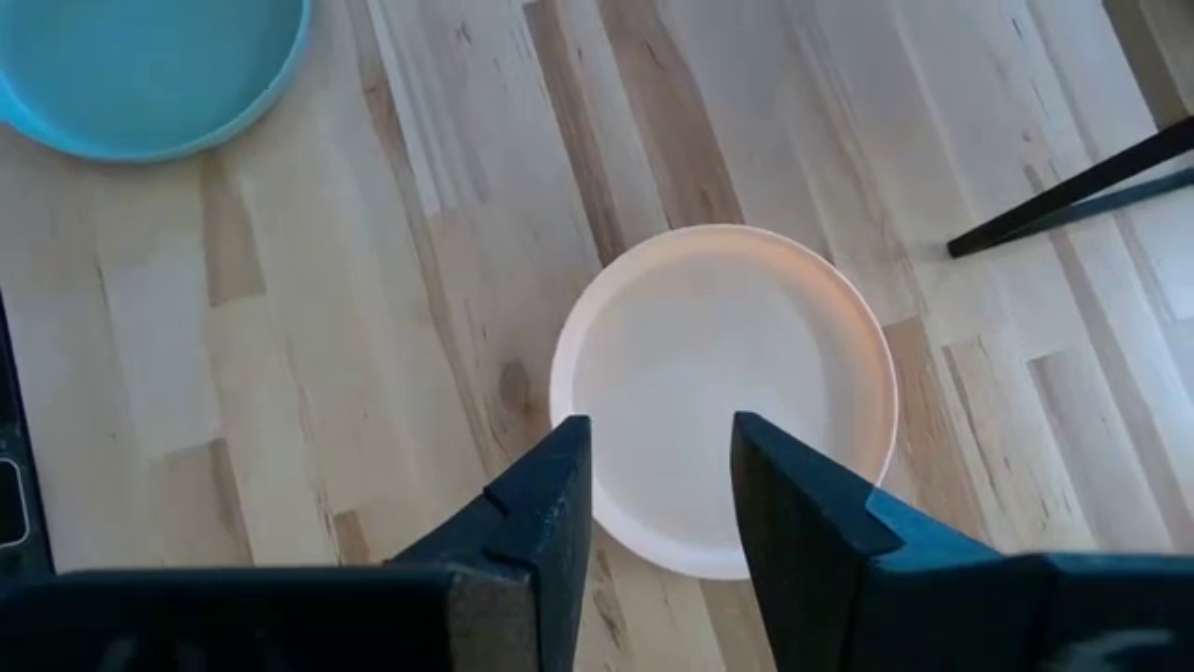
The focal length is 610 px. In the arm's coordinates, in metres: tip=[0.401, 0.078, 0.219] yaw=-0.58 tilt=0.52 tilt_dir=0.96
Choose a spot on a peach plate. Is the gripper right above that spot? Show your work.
Peach plate: pixel (726, 394)
Where the gripper would land: (622, 439)
Offset right in the picture ≈ 0.059 m
Offset up in the picture ≈ 0.025 m
Picture right, in the arm's axes = (cos(yaw), sin(yaw)) = (cos(-0.58), sin(-0.58)) = (0.836, -0.548)
Picture up, in the arm's axes = (-sin(yaw), cos(yaw)) = (0.548, 0.836)
Move = offset right · picture right + offset up · picture up = 0.059 · (0.836, -0.548) + 0.025 · (0.548, 0.836) = (0.063, -0.011) m
Target = tip + move = (0.401, 0.078) + (0.063, -0.011) = (0.464, 0.067) m
Distance to move = √(0.063² + (-0.011)²) = 0.064 m
Lined up (within 0.02 m)? 0.064 ≥ 0.02, so no
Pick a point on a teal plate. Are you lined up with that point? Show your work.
Teal plate: pixel (152, 73)
Where the gripper would land: (622, 439)
Offset right in the picture ≈ -0.269 m
Offset up in the picture ≈ 0.206 m
Picture right, in the arm's axes = (cos(yaw), sin(yaw)) = (cos(-0.58), sin(-0.58)) = (0.836, -0.548)
Picture up, in the arm's axes = (-sin(yaw), cos(yaw)) = (0.548, 0.836)
Move = offset right · picture right + offset up · picture up = -0.269 · (0.836, -0.548) + 0.206 · (0.548, 0.836) = (-0.112, 0.320) m
Target = tip + move = (0.401, 0.078) + (-0.112, 0.320) = (0.289, 0.398) m
Distance to move = √((-0.112)² + 0.320²) = 0.339 m
Lined up (within 0.02 m)? 0.339 ≥ 0.02, so no
